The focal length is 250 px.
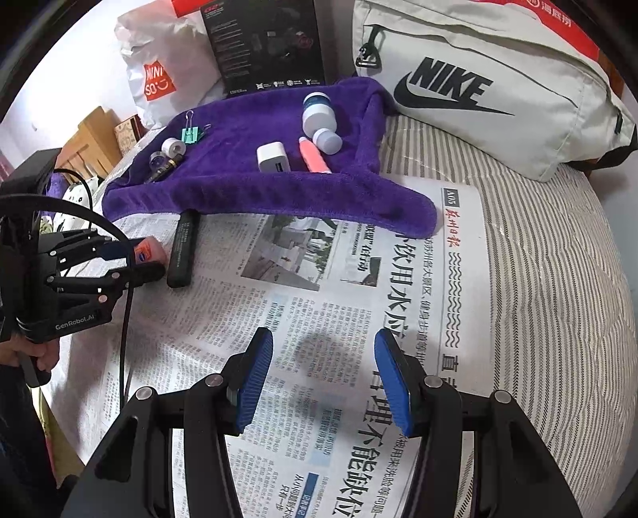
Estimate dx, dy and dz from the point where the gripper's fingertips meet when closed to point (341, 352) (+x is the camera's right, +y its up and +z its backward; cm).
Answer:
(0.9, -1.0, -0.6)

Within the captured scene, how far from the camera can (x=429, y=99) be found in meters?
0.21

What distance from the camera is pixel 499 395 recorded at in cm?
6.1

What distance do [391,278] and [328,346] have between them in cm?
6.0

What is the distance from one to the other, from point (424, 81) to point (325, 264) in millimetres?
241

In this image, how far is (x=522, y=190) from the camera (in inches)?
7.41

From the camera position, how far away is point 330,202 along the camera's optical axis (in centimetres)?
17.4

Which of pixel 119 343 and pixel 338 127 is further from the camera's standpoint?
pixel 338 127

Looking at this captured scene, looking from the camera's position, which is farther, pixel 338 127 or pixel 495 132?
pixel 338 127

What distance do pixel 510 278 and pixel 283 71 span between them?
45.5 cm

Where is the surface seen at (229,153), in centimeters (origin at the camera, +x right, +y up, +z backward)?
(-11.3, 14.1, -25.5)

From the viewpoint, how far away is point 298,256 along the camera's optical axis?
0.18 meters

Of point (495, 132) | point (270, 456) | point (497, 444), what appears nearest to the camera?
point (497, 444)

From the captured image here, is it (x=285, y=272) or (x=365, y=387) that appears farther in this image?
(x=285, y=272)

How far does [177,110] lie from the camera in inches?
14.03

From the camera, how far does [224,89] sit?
375mm

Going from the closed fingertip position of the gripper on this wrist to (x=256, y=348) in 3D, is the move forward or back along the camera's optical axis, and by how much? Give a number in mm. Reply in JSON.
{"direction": "back", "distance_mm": 32}

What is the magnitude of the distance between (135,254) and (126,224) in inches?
4.64

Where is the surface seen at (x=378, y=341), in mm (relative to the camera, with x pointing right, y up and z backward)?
(26, -33, -112)

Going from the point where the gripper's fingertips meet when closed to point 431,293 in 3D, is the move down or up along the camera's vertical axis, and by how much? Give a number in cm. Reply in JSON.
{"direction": "up", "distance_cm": 2.2}

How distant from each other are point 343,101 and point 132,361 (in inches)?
14.29

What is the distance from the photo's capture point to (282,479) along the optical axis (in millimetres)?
101

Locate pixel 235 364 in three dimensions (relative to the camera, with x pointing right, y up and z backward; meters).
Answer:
(-0.034, -0.036, -0.084)

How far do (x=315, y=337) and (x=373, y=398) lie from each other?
0.162 feet

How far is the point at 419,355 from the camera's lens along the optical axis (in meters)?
0.13

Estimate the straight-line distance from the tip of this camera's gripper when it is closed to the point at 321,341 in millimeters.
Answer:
13

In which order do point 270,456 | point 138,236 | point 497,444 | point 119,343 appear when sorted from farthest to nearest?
point 138,236, point 119,343, point 270,456, point 497,444
